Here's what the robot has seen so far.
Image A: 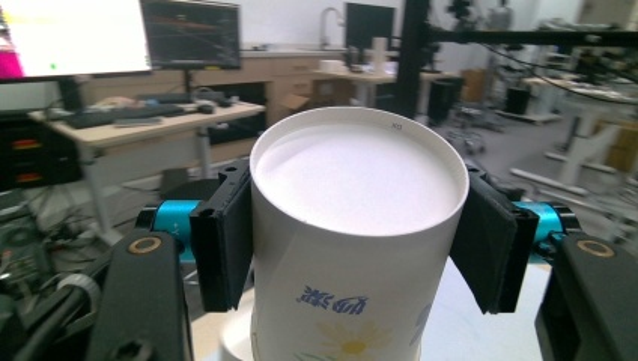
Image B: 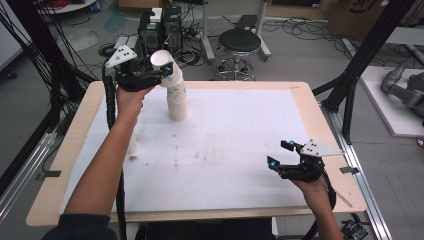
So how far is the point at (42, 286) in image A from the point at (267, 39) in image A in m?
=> 2.49 metres.
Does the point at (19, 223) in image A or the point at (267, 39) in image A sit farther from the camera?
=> The point at (267, 39) in image A.
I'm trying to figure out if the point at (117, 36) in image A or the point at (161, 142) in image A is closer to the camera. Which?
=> The point at (117, 36) in image A.
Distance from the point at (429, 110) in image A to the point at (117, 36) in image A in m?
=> 3.51 metres.
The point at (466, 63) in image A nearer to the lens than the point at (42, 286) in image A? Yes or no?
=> No.
